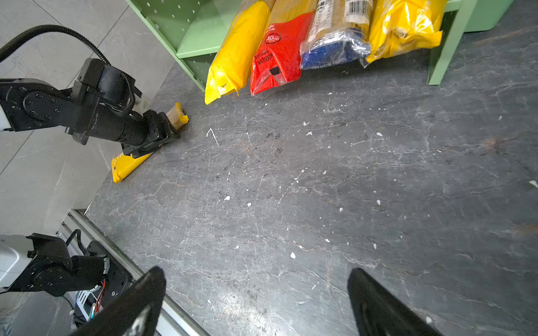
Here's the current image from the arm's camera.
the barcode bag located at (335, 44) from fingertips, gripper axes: Right: 3.5 in / up: 4.2 in / forward: 7.1 in
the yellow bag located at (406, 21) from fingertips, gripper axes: Right: 5.6 in / up: 4.8 in / forward: 6.0 in
